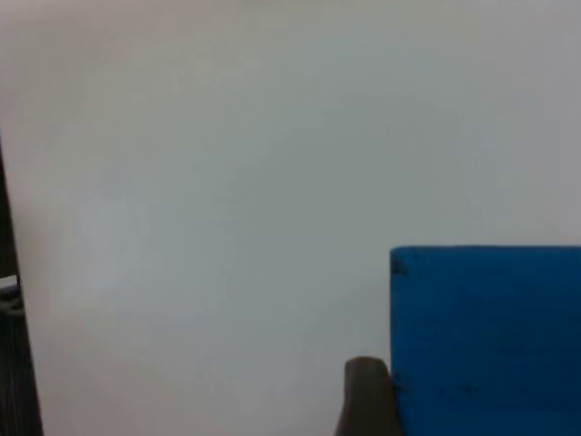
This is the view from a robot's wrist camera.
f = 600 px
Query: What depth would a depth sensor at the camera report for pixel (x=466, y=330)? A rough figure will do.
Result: 10 centimetres, roughly.
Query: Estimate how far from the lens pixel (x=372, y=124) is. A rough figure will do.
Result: It's roughly 27 centimetres from the lens.
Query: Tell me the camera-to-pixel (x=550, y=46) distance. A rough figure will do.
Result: Its depth is about 29 centimetres.
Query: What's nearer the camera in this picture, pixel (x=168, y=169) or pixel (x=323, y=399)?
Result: Pixel (x=323, y=399), I think.
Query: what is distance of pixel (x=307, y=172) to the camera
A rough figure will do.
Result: 26 centimetres.
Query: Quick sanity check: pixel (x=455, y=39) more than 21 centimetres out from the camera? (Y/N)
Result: Y
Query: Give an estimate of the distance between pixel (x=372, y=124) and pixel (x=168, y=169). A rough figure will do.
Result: It comes to 9 centimetres.
